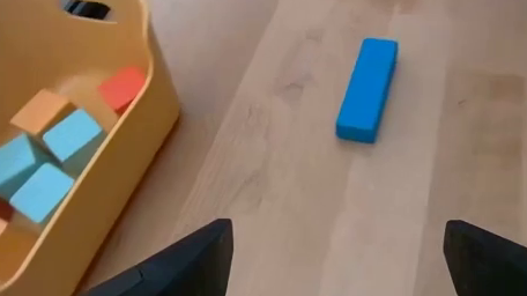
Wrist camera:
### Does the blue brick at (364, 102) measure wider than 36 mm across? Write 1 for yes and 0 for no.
0

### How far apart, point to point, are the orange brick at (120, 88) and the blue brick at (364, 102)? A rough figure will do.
156 mm

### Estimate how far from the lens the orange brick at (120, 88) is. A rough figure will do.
240 mm

